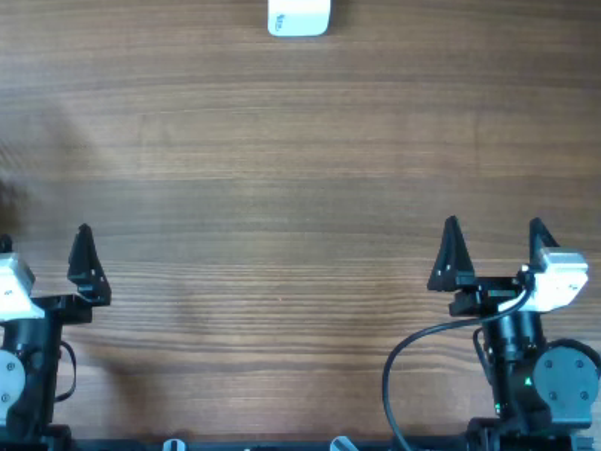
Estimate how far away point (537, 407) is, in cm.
59.9
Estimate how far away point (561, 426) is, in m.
0.57
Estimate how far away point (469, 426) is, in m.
0.73
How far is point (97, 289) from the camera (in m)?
0.70
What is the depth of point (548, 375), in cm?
58.4
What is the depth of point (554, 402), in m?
0.58
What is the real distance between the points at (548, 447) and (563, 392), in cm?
9.0
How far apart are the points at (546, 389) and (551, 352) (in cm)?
3.3
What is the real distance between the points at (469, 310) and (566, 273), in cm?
10.3
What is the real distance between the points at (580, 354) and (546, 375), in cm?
3.7
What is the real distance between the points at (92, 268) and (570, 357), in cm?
47.2
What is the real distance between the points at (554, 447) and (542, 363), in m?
0.11
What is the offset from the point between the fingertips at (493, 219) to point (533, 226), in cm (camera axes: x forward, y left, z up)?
0.7, -4.7, -0.8
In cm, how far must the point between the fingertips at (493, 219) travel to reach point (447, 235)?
5.7
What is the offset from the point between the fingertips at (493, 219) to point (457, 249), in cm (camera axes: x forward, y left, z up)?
-4.5, 5.4, -3.0
